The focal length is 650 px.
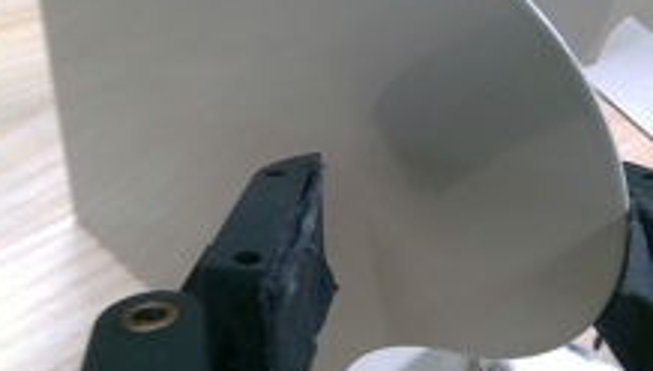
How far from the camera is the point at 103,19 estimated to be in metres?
0.152

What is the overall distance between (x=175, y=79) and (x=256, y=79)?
0.033 m

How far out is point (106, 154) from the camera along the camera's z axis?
0.639 feet

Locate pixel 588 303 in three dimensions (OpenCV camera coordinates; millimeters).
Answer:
(39, 17, 92)

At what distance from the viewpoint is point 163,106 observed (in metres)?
0.158

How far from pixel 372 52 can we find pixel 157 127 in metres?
0.089

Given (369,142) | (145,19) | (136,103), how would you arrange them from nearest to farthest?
1. (369,142)
2. (145,19)
3. (136,103)

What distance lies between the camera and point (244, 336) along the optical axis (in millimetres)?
77

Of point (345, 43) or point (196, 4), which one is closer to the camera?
point (345, 43)

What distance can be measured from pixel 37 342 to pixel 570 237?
0.178 metres

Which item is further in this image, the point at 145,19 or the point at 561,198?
the point at 145,19

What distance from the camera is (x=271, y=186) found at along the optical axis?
96mm

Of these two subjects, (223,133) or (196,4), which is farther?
(223,133)

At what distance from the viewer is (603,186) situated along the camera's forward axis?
0.083 metres

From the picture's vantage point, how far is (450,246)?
0.104 meters

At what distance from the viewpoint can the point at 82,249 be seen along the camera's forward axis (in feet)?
0.760

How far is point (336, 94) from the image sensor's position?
0.102 meters

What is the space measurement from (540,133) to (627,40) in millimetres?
342

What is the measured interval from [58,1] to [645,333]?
14.9cm

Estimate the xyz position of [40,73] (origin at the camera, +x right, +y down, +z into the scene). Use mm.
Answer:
(-112, -45, 271)

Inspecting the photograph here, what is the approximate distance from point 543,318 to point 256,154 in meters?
0.067

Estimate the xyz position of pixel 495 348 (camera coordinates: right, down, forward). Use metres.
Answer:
(0.030, 0.029, 0.113)

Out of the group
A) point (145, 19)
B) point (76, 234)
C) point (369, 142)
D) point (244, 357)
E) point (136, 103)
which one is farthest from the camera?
point (76, 234)
